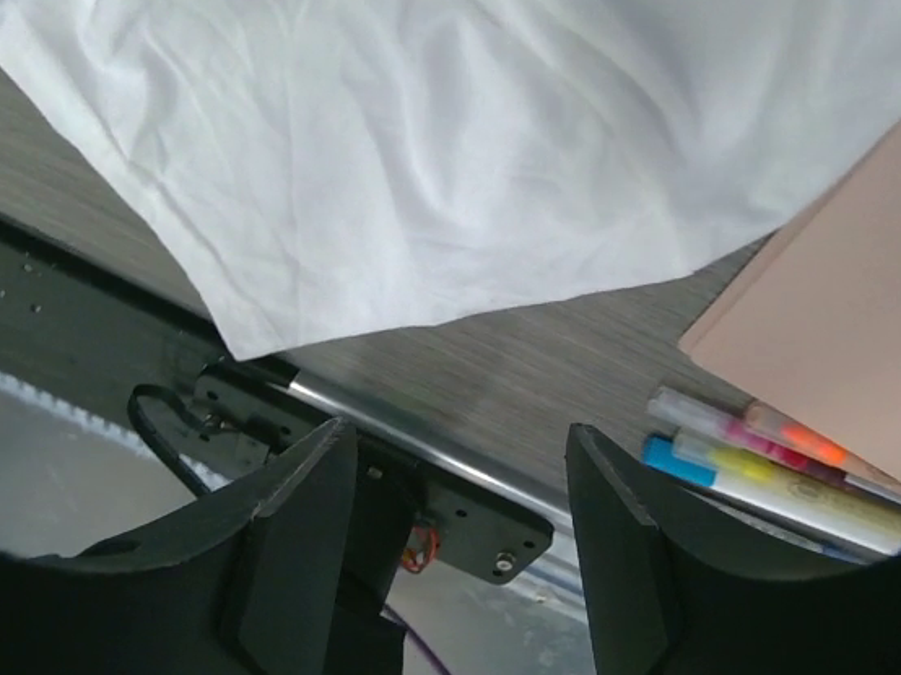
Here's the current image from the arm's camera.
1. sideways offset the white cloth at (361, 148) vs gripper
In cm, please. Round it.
left 3 centimeters
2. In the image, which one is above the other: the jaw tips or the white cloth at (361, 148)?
the white cloth at (361, 148)
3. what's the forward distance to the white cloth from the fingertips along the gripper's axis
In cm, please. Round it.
11 centimeters
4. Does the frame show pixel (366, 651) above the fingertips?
no
